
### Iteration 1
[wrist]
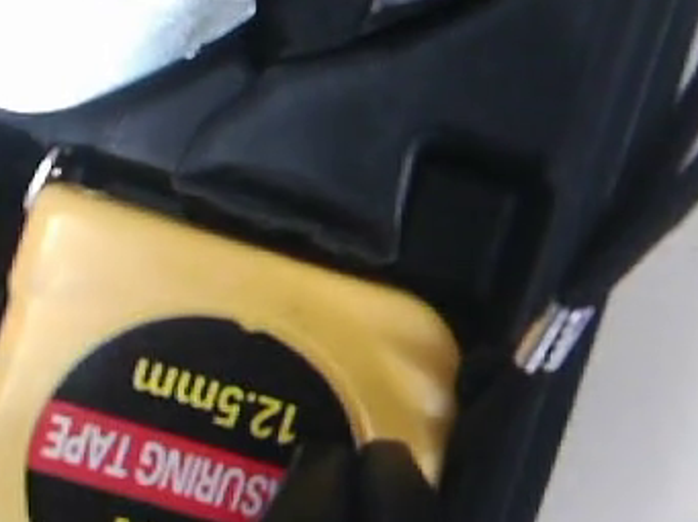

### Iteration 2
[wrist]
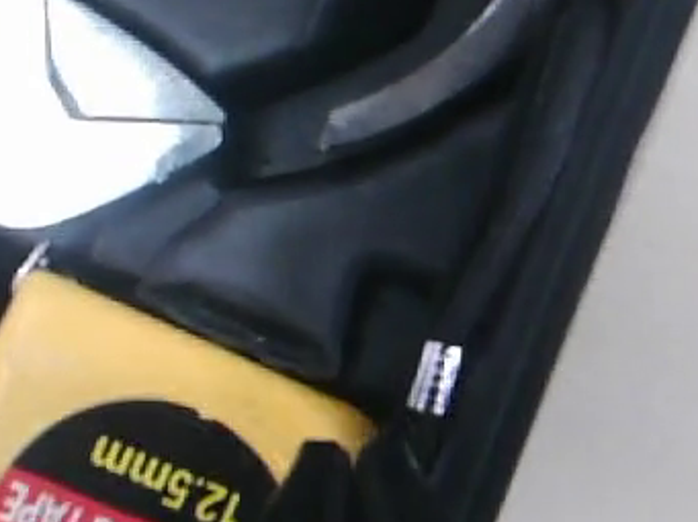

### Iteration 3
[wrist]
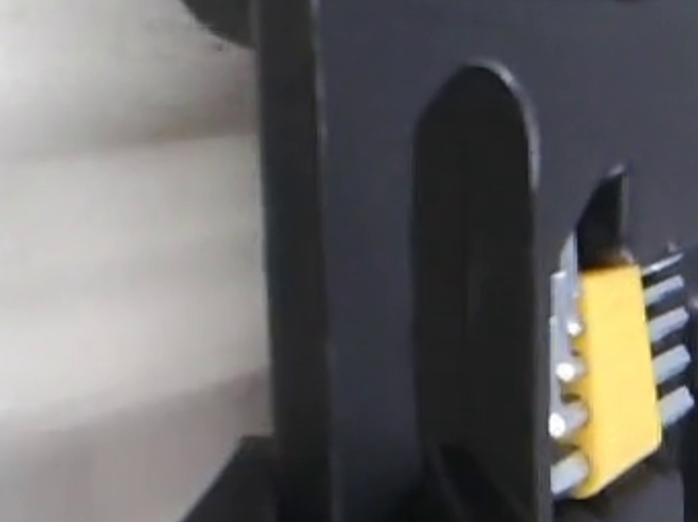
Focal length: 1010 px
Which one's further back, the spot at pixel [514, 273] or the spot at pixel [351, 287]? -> spot at pixel [514, 273]
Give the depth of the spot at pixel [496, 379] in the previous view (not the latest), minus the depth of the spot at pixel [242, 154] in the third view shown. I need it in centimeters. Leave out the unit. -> -4.9
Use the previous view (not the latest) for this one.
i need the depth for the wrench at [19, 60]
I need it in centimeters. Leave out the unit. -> 13.5
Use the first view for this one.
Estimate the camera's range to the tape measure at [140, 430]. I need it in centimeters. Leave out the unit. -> 12.0
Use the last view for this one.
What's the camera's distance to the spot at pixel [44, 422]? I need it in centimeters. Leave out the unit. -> 17.0
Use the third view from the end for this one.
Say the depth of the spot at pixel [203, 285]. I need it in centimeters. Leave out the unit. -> 11.9
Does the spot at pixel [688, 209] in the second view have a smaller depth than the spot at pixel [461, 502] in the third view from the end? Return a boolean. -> false
